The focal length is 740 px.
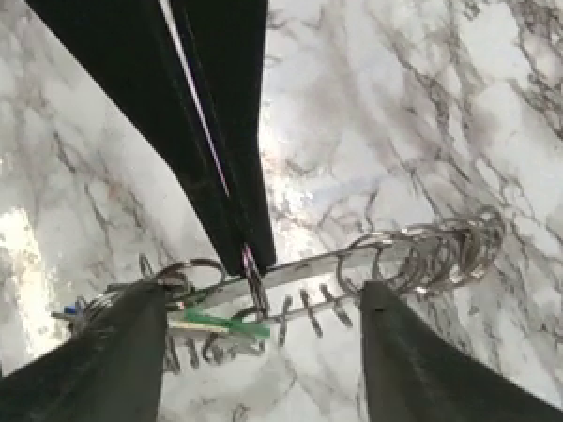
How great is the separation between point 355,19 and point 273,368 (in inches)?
9.26

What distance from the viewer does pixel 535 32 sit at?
19.40 inches

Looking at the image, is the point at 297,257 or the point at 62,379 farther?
the point at 297,257

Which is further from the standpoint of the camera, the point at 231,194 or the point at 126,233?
the point at 126,233

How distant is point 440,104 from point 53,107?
250 millimetres

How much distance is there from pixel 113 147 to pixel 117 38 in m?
0.35

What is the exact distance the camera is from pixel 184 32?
0.422 ft

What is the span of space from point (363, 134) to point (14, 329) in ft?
0.80

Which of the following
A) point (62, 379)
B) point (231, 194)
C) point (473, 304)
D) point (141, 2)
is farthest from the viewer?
point (473, 304)

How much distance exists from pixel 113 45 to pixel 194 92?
2.1cm

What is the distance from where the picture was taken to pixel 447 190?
1.518 ft

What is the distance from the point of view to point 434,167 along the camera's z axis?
467 mm

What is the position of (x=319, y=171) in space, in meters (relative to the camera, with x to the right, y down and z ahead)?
(0.024, -0.025, 0.465)

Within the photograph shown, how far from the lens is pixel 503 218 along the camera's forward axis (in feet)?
1.50

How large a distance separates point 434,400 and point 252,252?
0.09 m

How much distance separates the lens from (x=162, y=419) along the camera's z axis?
1.393ft

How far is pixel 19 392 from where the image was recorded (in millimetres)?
90

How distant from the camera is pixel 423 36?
1.610 ft

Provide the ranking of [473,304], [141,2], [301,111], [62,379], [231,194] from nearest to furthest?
[62,379]
[141,2]
[231,194]
[473,304]
[301,111]

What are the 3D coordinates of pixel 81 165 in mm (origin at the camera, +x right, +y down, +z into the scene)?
(-125, -28, 464)

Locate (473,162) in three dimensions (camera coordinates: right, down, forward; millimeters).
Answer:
(123, -31, 468)

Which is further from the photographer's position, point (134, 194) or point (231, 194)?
point (134, 194)

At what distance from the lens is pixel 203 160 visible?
0.488 ft
